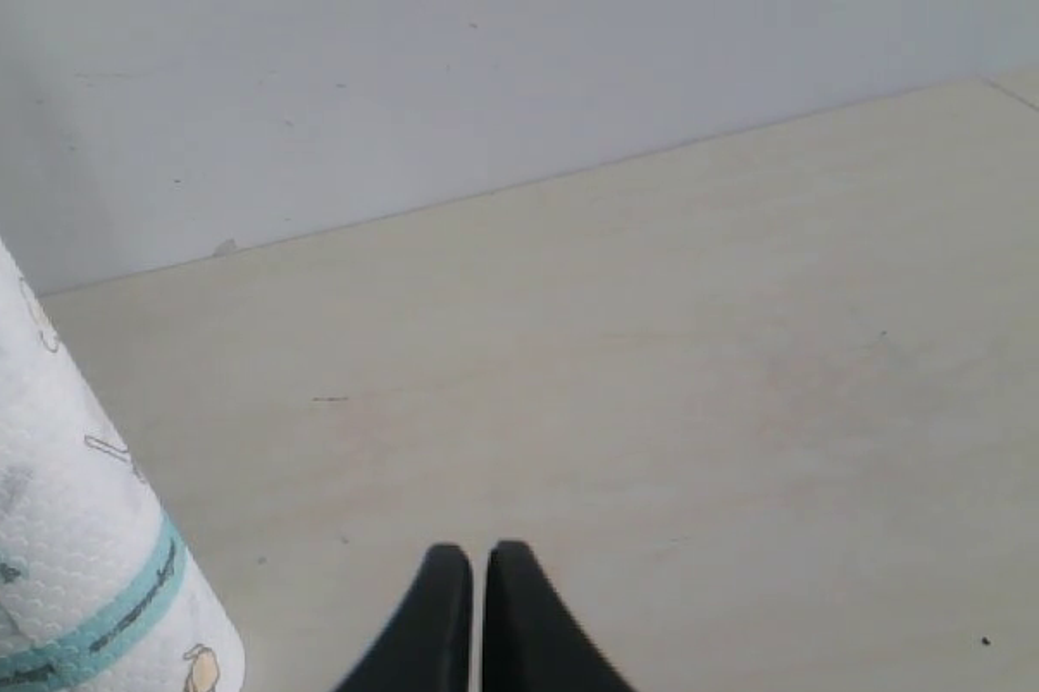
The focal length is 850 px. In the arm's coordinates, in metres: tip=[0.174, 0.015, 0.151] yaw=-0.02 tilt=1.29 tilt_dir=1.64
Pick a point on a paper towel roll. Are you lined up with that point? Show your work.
Paper towel roll: at (83, 627)
Spot straight below the gripper: below the picture
Offset right in the picture ≈ -0.154 m
Offset up in the picture ≈ 0.091 m
Picture right, in the arm's axes = (cos(yaw), sin(yaw)) = (cos(-0.02), sin(-0.02)) = (1.000, -0.020)
Picture up, in the arm's axes = (-sin(yaw), cos(yaw)) = (0.020, 1.000)
Move = offset right × picture right + offset up × picture up = -0.154 × (1.000, -0.020) + 0.091 × (0.020, 1.000) = (-0.152, 0.094) m
New position = tip + move = (0.174, 0.015) + (-0.152, 0.094) = (0.022, 0.109) m
Distance to move = √((-0.152)² + 0.094²) = 0.179 m
Lined up (within 0.02 m)? 0.179 ≥ 0.02, so no
